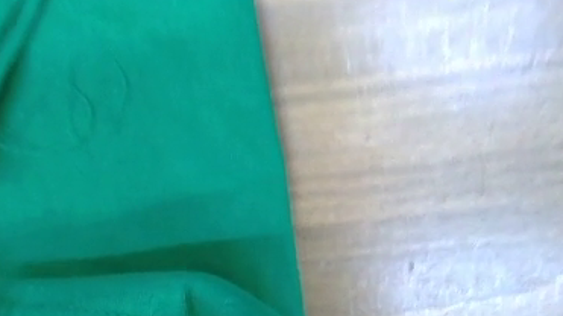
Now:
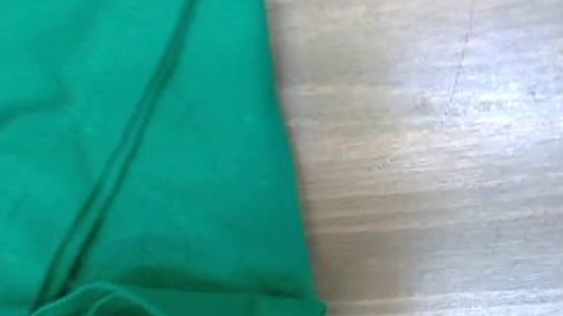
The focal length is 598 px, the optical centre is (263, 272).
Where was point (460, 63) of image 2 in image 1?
out of view
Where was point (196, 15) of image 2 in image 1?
out of view
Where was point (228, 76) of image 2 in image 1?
out of view
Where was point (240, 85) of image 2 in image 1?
out of view
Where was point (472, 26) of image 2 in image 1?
out of view
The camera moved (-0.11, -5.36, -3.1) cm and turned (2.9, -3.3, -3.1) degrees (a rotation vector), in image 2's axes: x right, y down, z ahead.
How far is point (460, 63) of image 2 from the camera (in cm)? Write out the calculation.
In image 1: out of view, so can't triangulate
Depth by eye ≈ 18.2 cm
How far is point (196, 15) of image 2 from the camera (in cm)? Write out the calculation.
In image 1: out of view, so can't triangulate
Depth by eye ≈ 18.3 cm
